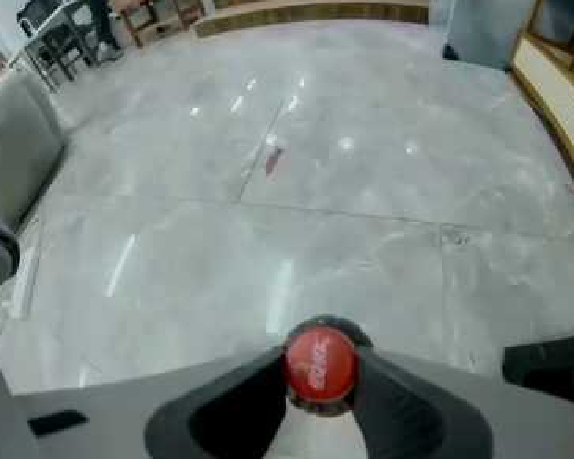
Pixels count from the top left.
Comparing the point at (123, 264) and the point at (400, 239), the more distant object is the point at (123, 264).
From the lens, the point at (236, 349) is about 14.4 inches away.
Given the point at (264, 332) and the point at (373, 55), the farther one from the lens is the point at (373, 55).
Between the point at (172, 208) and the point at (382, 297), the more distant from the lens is the point at (172, 208).
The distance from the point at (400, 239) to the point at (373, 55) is 31.9 inches.
